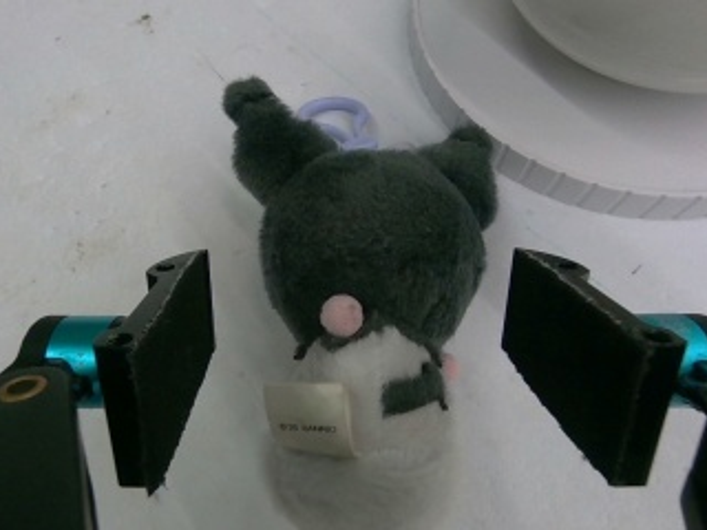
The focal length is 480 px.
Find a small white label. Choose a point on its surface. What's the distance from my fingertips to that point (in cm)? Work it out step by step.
Where the fingertips would meet: pixel (346, 292), depth: about 11.2 cm
Small white label: pixel (308, 407), depth: about 9.7 cm
Ahead = object depth - fingertip depth = 9.7 - 11.2 = -1.5 cm
Right of the fingertips: about -0.9 cm
Down from the fingertips: about 2.2 cm
Total distance = sqrt(ahead^2 + right^2 + down^2) = sqrt((-1.5)^2 + (-0.9)^2 + 2.2^2) = 2.8 cm
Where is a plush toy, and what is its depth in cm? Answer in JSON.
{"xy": [378, 215], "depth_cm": 11.7}
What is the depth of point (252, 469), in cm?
15.1
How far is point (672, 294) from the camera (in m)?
0.154
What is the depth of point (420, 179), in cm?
12.4
